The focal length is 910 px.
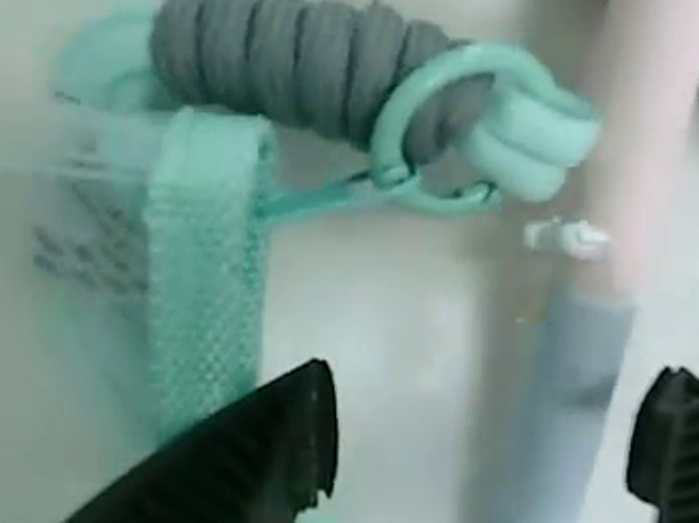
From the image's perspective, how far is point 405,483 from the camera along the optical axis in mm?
165

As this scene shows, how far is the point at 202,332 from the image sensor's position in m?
0.125

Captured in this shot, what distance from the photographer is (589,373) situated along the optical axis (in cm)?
13.8

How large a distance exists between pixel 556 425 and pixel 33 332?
0.088 metres

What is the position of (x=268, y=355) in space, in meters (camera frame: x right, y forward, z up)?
(-0.014, 0.157, -0.016)

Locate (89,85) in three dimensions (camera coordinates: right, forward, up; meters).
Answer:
(-0.039, 0.137, 0.026)

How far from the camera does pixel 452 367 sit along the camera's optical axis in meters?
0.156

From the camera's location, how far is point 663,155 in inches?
4.87

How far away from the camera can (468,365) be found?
15.6 centimetres

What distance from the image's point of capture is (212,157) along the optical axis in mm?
117

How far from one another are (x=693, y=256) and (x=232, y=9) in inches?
3.24

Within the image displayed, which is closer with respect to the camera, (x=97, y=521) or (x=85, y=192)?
(x=97, y=521)

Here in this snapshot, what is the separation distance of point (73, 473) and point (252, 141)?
0.082 m

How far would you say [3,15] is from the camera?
134 mm

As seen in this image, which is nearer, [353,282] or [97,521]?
[97,521]

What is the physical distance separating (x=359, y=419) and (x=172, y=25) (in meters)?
0.076
